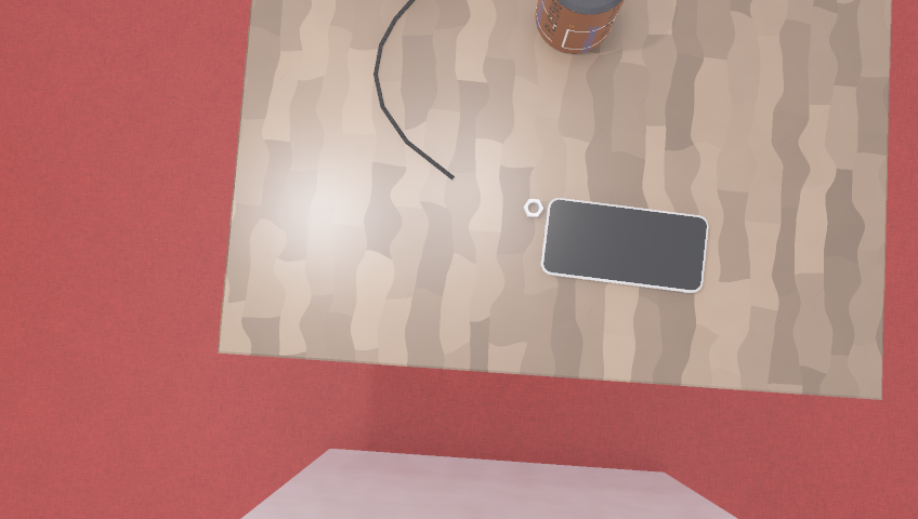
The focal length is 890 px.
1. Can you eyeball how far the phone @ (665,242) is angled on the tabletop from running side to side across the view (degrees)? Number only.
7
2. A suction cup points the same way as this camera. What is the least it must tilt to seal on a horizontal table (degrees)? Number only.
6
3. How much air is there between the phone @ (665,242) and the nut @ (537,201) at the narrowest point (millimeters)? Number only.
4
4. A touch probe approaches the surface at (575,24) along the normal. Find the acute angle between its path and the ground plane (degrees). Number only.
0
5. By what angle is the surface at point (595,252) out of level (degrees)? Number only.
0
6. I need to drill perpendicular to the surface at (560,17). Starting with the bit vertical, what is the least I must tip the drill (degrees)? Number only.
90
